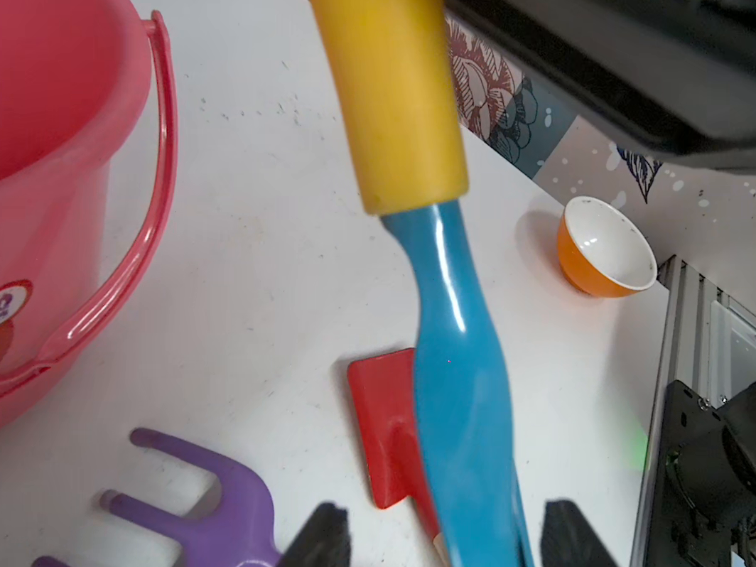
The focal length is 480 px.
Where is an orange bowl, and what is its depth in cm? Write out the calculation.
Pixel: (601, 278)
Edge pixels: (562, 214), (639, 290)
Span in the image = √((639 − 562)² + (290 − 214)²) = 108 px
Real span ≈ 11.1 cm
Depth = focal length × real span ÷ span in the image = 480 × 11.1 ÷ 108 = 49.3 cm
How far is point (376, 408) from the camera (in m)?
0.331
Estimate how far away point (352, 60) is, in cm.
6.8
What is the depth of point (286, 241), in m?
0.397
